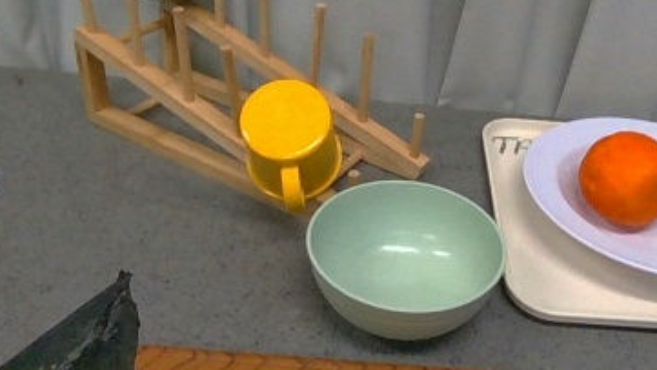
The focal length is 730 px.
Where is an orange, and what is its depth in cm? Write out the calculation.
Position in the image: (628, 174)
Edges: (601, 215), (656, 141)
Apparent size = sqrt((656 - 601)^2 + (215 - 141)^2) = 92 px
Physical size: about 7.4 cm
Depth = focal length * physical size / apparent size = 730 * 7.4 / 92 = 58.7 cm
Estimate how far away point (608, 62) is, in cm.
72.5
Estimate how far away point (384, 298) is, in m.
0.519
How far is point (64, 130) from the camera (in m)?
0.706
